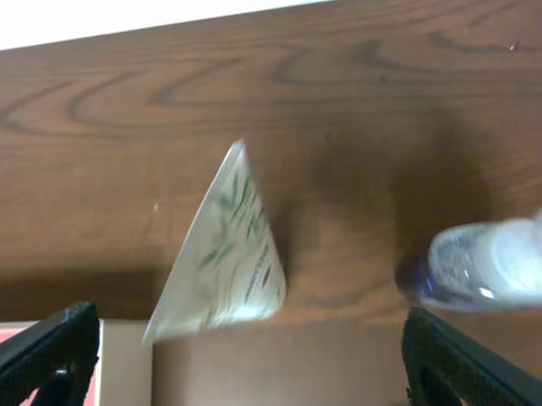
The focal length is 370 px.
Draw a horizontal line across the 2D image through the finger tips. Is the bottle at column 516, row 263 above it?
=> yes
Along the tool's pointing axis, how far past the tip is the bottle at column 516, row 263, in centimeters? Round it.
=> 8 cm
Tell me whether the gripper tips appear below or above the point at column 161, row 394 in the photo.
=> above
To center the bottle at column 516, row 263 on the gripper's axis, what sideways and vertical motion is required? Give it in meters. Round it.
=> 0.14 m to the right and 0.03 m down
